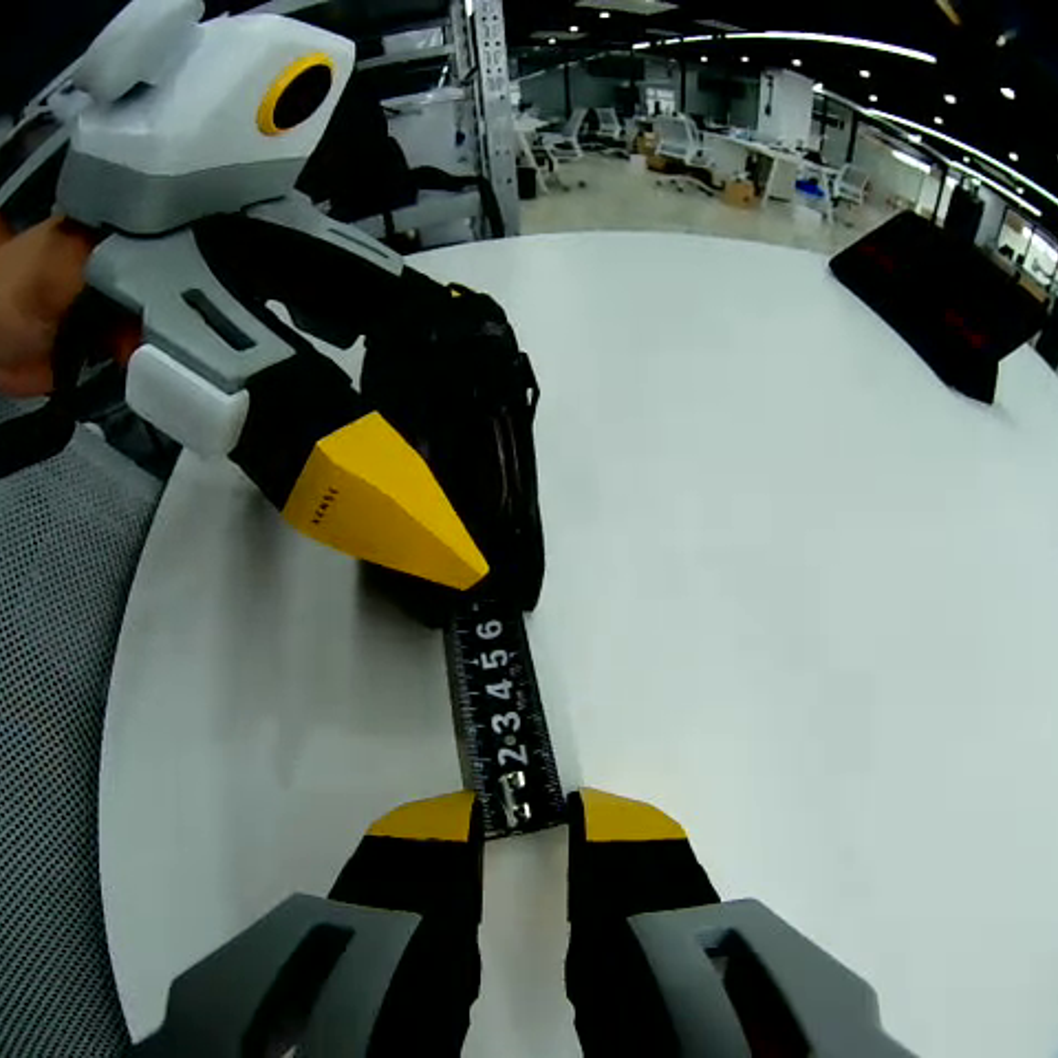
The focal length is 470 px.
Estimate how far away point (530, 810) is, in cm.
10.4
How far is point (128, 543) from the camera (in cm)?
20.2
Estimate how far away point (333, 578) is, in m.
0.178
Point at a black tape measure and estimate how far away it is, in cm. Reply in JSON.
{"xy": [501, 721], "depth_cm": 12.5}
